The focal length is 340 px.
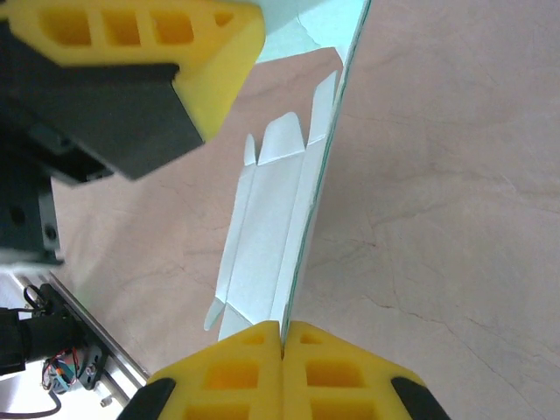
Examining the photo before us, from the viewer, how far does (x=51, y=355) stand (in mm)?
494

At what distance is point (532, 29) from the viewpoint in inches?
10.21

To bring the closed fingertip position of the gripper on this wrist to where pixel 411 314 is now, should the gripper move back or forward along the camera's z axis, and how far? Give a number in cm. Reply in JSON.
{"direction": "forward", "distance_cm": 19.5}

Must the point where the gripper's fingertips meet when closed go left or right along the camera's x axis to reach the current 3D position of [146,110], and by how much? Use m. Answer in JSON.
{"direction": "left", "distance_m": 0.034}

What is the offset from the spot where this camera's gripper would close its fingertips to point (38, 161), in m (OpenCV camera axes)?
(-0.073, -0.050, 0.010)

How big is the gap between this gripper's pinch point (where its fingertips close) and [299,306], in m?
0.255

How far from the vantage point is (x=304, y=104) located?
1.164ft

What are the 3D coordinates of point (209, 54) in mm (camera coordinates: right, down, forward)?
(-17, -39, 86)

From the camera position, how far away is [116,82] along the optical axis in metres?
0.076

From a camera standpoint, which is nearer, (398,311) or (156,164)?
(156,164)

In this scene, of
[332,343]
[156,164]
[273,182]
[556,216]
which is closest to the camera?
[332,343]

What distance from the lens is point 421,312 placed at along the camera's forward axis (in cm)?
28.4

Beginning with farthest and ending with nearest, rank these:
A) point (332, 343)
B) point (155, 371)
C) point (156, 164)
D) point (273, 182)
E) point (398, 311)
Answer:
point (155, 371), point (273, 182), point (398, 311), point (156, 164), point (332, 343)

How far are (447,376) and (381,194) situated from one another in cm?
15.6

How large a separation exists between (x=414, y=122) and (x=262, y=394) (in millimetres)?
290

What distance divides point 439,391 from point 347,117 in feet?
0.816

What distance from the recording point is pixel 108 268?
50.0cm

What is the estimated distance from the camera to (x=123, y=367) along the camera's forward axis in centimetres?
46.6

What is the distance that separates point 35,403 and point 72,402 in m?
0.112

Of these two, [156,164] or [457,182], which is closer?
[156,164]

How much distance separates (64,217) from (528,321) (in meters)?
0.632

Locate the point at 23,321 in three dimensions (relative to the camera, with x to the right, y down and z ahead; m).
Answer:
(-0.355, 0.155, 0.479)

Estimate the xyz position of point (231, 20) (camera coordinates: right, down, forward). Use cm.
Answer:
(-1.2, -5.1, 9.2)

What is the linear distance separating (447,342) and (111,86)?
294 millimetres

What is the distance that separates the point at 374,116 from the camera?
0.316m

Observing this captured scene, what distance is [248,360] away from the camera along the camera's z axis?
0.071 meters

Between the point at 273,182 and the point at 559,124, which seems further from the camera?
the point at 273,182
